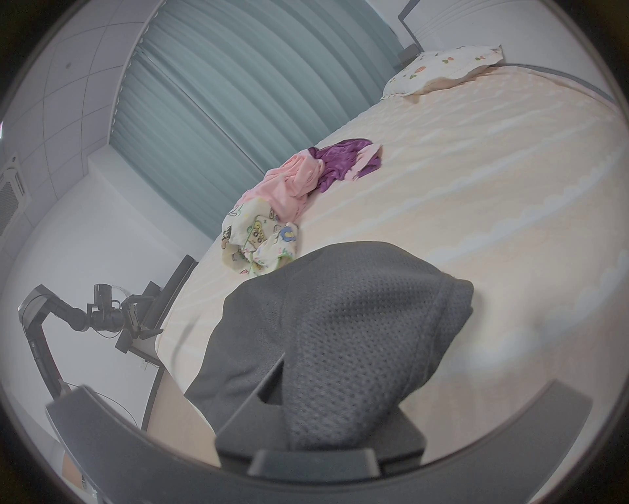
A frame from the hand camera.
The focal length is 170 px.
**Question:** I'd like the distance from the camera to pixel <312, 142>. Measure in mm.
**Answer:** Roughly 1375 millimeters.

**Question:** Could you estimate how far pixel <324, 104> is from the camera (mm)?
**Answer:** Roughly 1119 millimeters.

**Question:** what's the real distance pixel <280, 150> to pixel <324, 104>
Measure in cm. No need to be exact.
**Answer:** Roughly 58 centimeters.

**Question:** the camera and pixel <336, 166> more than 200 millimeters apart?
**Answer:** Yep.

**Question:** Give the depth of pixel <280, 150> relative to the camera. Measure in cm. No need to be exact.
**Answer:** Roughly 146 centimeters.

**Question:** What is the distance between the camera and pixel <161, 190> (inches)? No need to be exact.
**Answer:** Roughly 76 inches.

